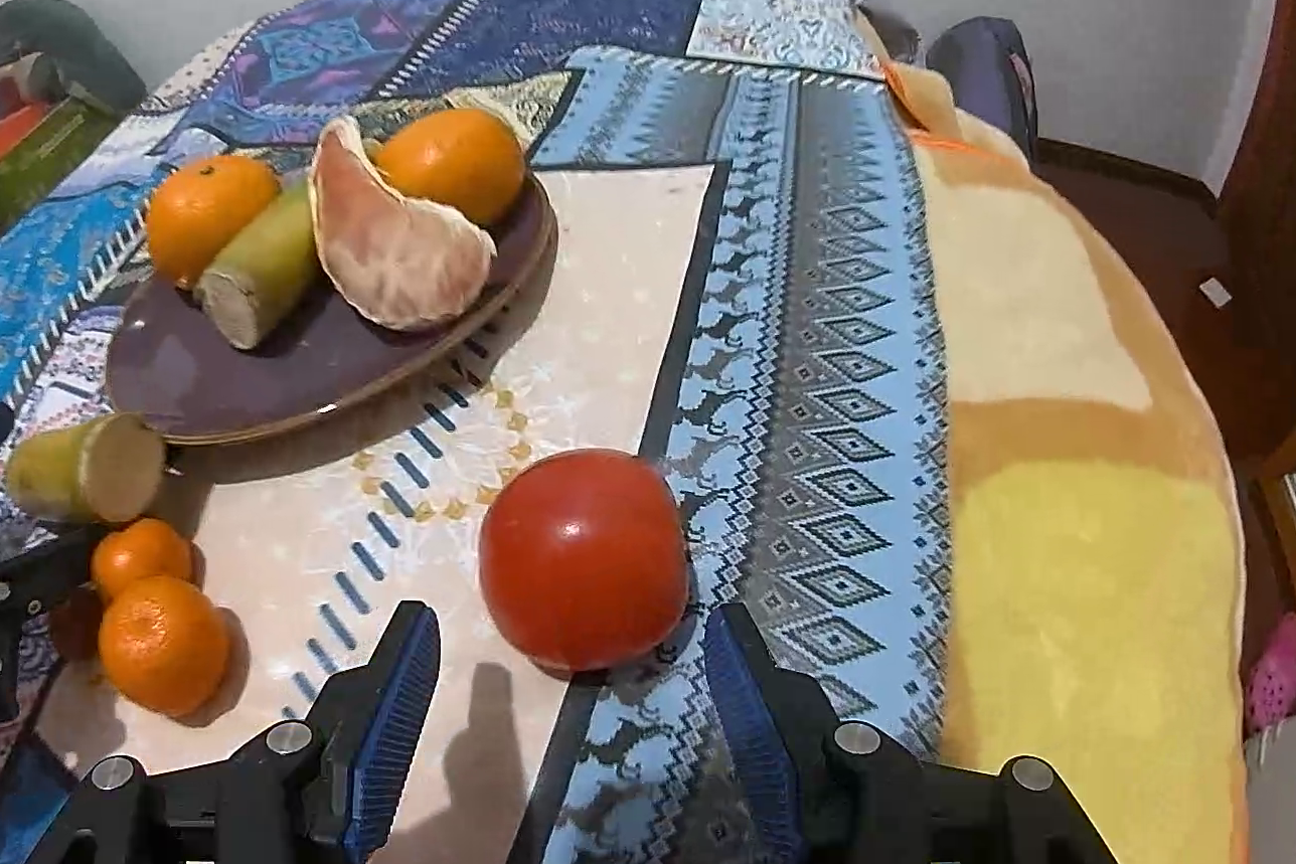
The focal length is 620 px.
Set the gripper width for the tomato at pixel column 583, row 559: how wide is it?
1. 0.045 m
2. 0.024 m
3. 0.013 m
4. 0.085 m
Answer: 1
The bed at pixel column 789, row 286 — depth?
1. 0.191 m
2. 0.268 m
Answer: 1
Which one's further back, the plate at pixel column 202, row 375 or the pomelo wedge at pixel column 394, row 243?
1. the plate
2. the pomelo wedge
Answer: 1
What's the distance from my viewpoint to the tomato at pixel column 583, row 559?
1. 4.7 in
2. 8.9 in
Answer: 1
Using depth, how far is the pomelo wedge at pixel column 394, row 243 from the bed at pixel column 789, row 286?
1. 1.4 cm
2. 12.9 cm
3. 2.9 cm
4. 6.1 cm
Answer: 2
